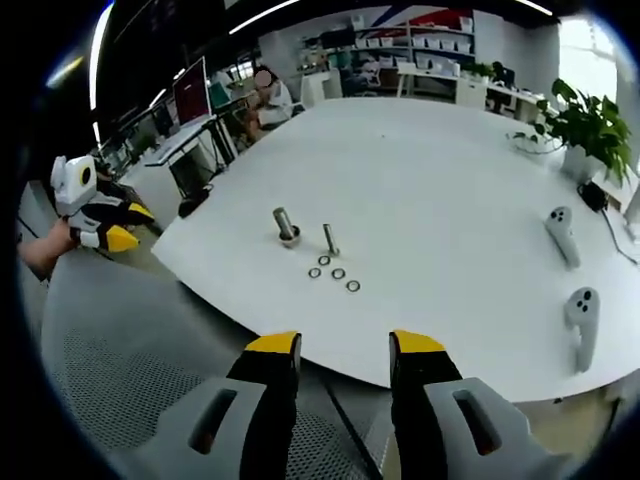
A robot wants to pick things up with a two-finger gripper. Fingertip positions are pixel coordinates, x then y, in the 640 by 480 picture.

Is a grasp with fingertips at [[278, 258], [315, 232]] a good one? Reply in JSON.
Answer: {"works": false, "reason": "misses"}

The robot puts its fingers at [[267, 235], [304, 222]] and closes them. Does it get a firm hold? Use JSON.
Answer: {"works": true}

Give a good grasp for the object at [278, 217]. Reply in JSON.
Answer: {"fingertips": [[272, 229], [299, 223]]}

